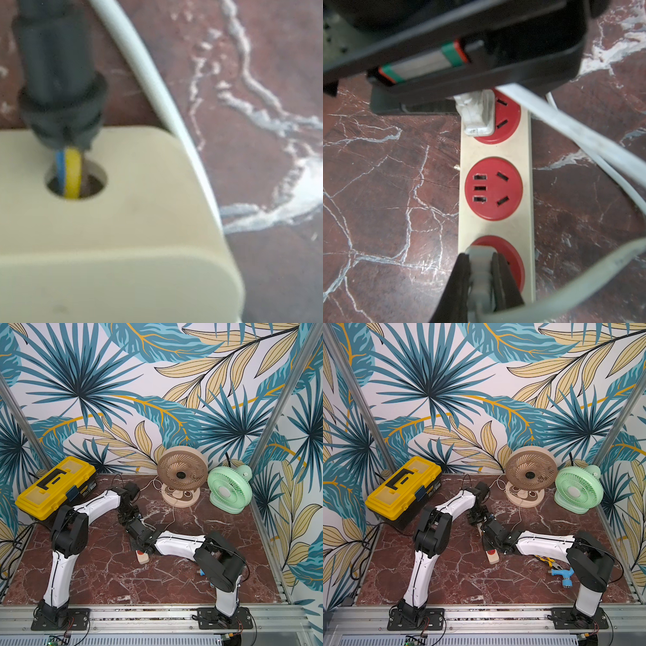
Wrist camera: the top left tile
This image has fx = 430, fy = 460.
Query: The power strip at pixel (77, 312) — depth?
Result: It's about 0.064 meters away.
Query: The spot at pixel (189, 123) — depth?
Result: It's about 0.090 meters away.
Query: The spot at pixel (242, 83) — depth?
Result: It's about 0.089 meters away.
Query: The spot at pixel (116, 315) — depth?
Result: It's about 0.066 meters away.
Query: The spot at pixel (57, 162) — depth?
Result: It's about 0.069 meters away.
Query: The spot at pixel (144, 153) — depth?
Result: It's about 0.077 meters away.
